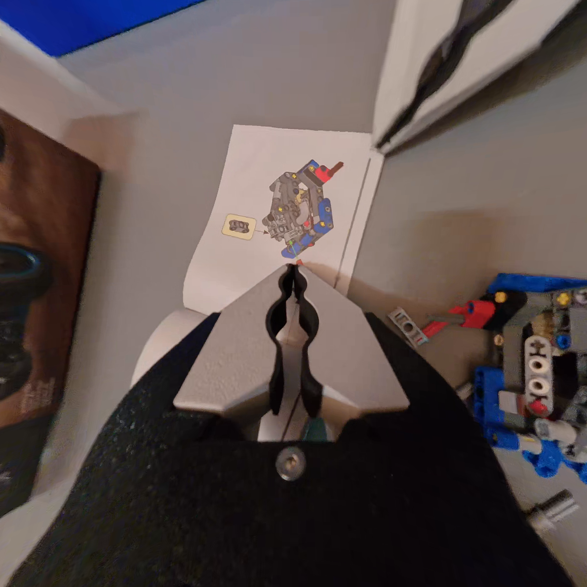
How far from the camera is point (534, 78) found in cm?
13.1

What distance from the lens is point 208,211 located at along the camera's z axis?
17.3cm

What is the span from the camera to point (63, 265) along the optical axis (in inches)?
6.96

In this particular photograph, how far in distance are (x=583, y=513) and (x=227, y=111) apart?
0.298 meters

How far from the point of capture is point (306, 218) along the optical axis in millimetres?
155

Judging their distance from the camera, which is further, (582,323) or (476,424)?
(582,323)

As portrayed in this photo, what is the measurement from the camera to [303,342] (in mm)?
148

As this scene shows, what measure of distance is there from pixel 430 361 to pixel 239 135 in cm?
18.9

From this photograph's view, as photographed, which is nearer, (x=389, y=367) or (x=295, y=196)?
(x=389, y=367)

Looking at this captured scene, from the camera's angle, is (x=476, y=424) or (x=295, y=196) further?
(x=295, y=196)

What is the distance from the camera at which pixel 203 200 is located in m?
0.175

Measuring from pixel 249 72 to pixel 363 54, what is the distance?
78 millimetres

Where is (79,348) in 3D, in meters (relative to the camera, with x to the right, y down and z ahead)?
(-0.163, 0.042, 0.188)

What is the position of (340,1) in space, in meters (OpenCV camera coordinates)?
(0.031, -0.192, 0.162)

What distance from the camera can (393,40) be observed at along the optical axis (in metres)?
0.102

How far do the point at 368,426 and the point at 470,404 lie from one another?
9.9cm

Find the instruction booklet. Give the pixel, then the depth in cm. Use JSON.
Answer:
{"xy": [254, 178], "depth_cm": 16.7}

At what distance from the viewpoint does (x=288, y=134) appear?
164 mm
